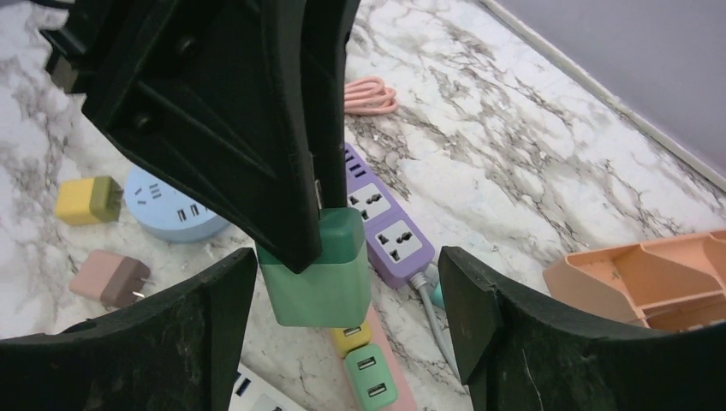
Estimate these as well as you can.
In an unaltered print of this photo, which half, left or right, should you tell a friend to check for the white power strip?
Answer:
Left
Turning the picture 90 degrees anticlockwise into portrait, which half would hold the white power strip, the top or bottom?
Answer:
Bottom
